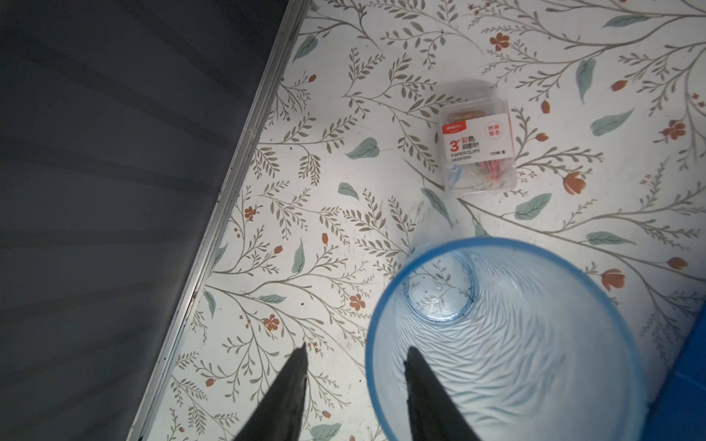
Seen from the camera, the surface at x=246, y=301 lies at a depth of 254mm.
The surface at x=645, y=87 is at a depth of 190mm.
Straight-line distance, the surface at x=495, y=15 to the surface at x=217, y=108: 283mm.
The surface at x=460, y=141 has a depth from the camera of 192mm.
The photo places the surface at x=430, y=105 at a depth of 223mm.
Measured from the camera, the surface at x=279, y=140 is 254mm away.
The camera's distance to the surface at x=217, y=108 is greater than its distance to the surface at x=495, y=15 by 56mm.
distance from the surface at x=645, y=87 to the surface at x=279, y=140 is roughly 308mm
